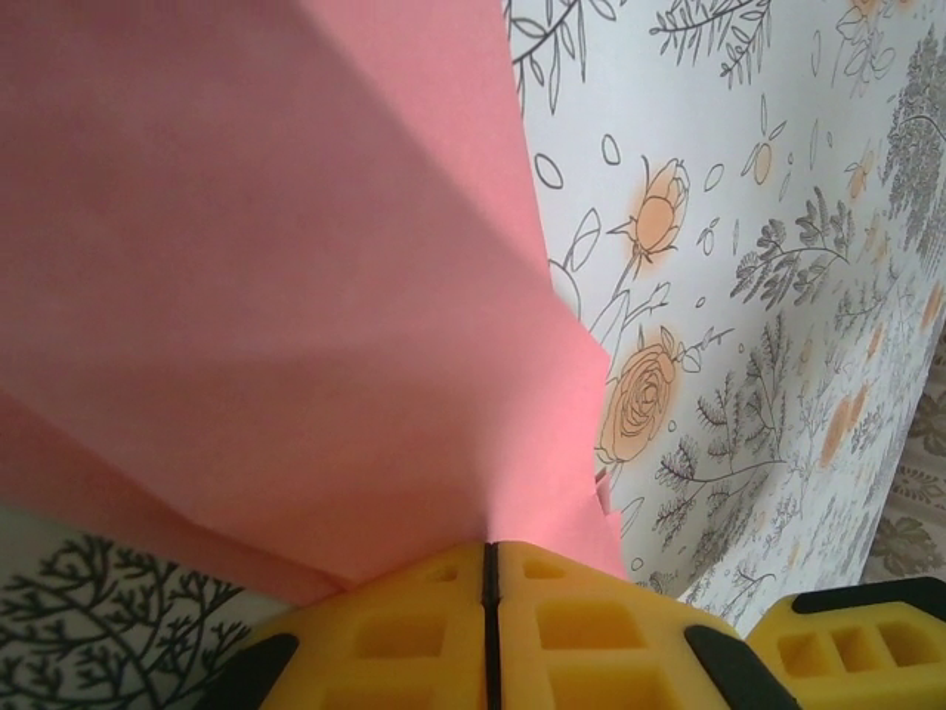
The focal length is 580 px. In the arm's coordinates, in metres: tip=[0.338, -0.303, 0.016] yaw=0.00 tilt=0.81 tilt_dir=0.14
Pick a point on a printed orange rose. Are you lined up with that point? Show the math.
Printed orange rose: pixel (639, 406)
Going straight down, the gripper lands at: (482, 562)
Offset right in the image ≈ 0.047 m
Offset up in the image ≈ 0.012 m
Image right, in the arm's axes = (cos(yaw), sin(yaw)) = (cos(0.00), sin(0.00)) = (1.000, 0.000)
Image up, in the arm's axes = (-sin(yaw), cos(yaw)) = (0.000, 1.000)
Move = offset right × image right + offset up × image up = 0.047 × (1.000, 0.000) + 0.012 × (0.000, 1.000) = (0.047, 0.012) m
Goal = tip + move = (0.338, -0.303) + (0.047, 0.012) = (0.385, -0.291) m
Length of the move = √(0.047² + 0.012²) = 0.049 m
Lined up (within 0.02 m)? 0.049 ≥ 0.02, so no
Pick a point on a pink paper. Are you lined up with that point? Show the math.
Pink paper: pixel (287, 333)
Going straight down, the gripper lands at: (482, 562)
Offset right in the image ≈ -0.030 m
Offset up in the image ≈ 0.047 m
Image right, in the arm's axes = (cos(yaw), sin(yaw)) = (cos(0.00), sin(0.00)) = (1.000, 0.000)
Image up, in the arm's axes = (-sin(yaw), cos(yaw)) = (0.000, 1.000)
Move = offset right × image right + offset up × image up = -0.030 × (1.000, 0.000) + 0.047 × (0.000, 1.000) = (-0.030, 0.047) m
Goal = tip + move = (0.338, -0.303) + (-0.030, 0.047) = (0.308, -0.256) m
Length of the move = √((-0.030)² + 0.047²) = 0.056 m
Lined up (within 0.02 m)? 0.056 ≥ 0.02, so no
